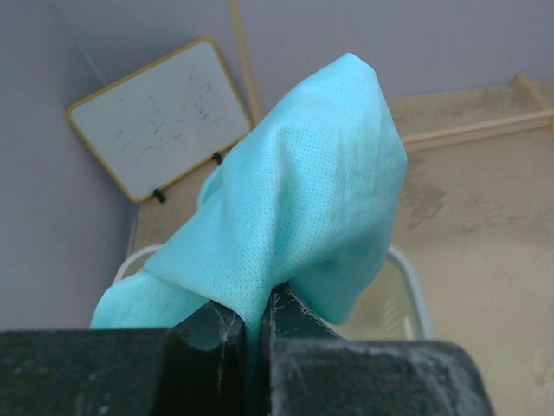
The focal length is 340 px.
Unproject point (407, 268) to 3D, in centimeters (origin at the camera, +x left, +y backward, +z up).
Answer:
(-14.5, -38.7, -6.6)

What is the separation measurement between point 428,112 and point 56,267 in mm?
778

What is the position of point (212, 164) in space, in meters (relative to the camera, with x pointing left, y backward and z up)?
(0.151, -0.740, 0.102)

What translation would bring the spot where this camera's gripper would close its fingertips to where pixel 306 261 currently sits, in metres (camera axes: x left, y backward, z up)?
(-0.016, 0.039, 0.009)

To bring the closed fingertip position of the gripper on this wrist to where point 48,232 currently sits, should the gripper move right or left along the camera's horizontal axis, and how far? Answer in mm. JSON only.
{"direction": "left", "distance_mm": 345}

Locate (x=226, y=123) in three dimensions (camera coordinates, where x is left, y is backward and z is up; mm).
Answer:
(118, -721, 187)

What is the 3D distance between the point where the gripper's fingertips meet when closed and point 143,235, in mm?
593

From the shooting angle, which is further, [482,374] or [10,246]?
[482,374]

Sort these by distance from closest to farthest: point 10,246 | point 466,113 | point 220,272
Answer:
point 220,272 → point 10,246 → point 466,113

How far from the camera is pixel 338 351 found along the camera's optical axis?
0.105 ft

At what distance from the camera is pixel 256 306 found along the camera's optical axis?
9.1 centimetres

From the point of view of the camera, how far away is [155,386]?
0.103 feet

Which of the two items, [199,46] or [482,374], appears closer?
[482,374]

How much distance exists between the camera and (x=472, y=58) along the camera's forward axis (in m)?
0.708

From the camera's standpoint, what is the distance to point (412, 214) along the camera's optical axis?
2.075ft

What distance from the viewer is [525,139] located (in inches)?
26.92

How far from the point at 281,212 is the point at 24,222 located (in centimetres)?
50.7

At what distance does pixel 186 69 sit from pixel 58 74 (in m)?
0.215

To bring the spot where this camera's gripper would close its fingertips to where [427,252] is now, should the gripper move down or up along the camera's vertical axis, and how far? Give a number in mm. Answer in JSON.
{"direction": "down", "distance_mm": 49}

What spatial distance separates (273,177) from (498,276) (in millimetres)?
599

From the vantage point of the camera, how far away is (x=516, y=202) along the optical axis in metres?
0.621

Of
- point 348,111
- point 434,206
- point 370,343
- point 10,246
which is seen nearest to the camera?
point 370,343

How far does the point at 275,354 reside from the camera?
3.2 cm

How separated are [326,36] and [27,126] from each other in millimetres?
534

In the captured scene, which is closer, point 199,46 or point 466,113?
point 199,46

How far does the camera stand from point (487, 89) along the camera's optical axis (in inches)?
29.93

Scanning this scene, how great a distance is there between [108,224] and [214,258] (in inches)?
25.33
